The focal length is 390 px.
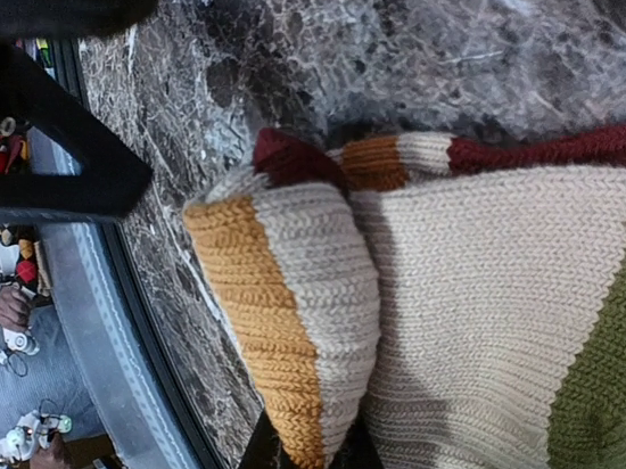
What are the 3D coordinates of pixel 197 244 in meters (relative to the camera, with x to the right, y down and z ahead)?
(-0.021, 0.002, 0.070)

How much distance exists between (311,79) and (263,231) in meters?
0.045

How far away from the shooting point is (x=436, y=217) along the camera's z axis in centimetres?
6.1

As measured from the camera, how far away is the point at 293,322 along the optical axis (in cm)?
6.3

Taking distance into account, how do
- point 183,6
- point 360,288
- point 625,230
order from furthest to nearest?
point 183,6 → point 360,288 → point 625,230

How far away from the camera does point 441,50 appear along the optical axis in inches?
2.50

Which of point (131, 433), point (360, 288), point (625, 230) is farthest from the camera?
point (131, 433)

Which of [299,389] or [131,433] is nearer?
[299,389]

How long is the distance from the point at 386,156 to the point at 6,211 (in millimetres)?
82

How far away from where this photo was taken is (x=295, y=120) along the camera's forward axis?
93mm

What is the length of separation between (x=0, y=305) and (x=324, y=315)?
0.745 metres

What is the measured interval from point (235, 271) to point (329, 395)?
0.027 metres

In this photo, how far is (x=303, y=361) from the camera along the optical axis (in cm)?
6.4

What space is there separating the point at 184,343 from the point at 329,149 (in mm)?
132

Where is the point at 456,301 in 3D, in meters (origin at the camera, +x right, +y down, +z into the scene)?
(0.024, 0.011, 0.062)

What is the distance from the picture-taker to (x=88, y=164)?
7.9 cm

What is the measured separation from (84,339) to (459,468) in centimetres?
45.4

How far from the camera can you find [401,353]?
7.0 centimetres

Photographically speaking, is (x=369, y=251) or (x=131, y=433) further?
(x=131, y=433)

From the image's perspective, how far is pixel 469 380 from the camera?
63mm

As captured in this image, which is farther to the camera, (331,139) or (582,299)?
(331,139)

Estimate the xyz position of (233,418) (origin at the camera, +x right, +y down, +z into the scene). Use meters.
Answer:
(-0.036, 0.084, 0.162)

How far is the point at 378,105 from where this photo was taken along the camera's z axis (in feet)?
0.249
